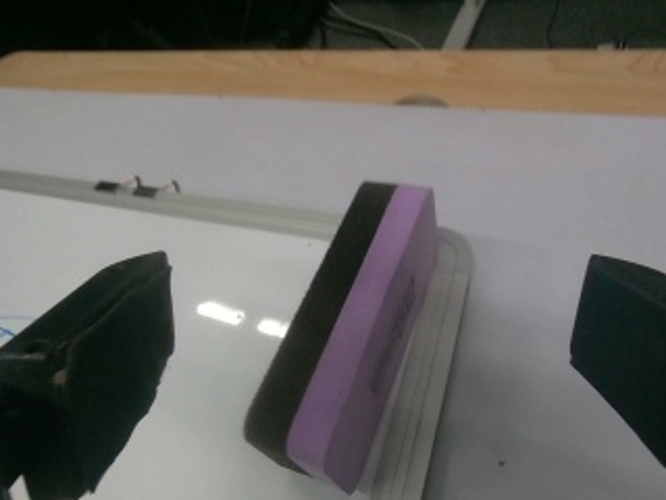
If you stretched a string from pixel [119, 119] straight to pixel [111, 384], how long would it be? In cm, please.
approx. 35.9 cm
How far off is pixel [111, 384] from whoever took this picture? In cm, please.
approx. 6.7 cm
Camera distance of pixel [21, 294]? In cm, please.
approx. 25.7 cm
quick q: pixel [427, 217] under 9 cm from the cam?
no
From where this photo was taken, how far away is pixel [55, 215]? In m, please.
approx. 0.293 m
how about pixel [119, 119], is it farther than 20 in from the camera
no
